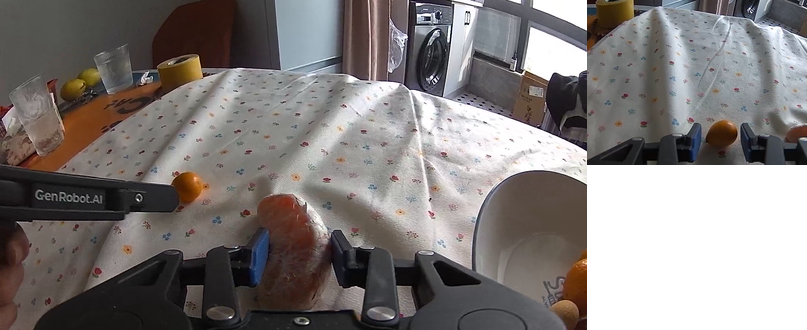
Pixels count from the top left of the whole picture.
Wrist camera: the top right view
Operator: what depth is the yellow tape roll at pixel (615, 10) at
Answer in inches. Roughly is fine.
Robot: About 11 in from the camera.
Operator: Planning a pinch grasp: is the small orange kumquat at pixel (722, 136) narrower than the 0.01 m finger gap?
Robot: nope
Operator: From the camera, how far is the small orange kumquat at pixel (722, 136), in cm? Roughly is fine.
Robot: It's 16 cm away.
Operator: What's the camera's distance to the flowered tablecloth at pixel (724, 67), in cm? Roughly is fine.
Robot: 26 cm from the camera.
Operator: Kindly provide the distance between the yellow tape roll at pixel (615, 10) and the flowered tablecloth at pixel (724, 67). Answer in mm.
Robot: About 233 mm apart.
